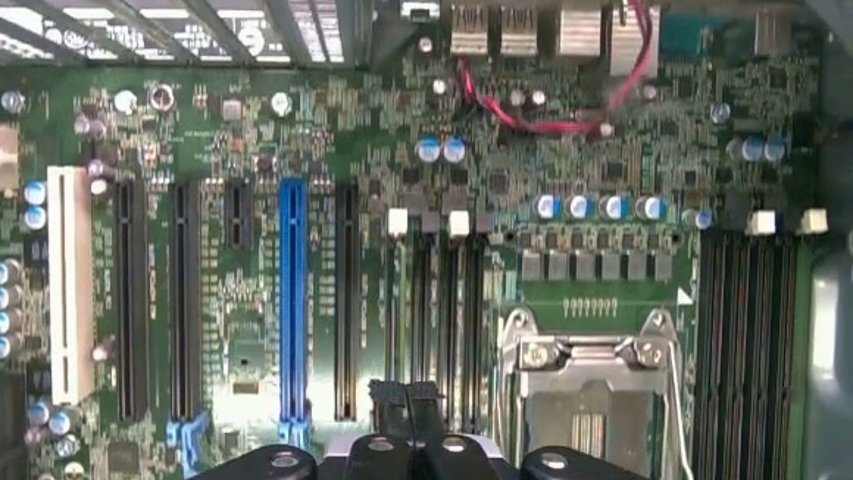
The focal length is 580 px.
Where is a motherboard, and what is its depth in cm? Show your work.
Position in the image: (230, 246)
Endpoints: (0, 299), (702, 250)
Span in pixels = sqrt((702 - 0)**2 + (299 - 250)**2) = 704 px
Actual span ~ 27.2 cm
Depth = focal length * actual span / span in pixels = 580 * 27.2 / 704 = 22.4 cm
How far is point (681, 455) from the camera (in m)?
0.232
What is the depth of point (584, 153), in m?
0.228
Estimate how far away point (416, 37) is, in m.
0.220
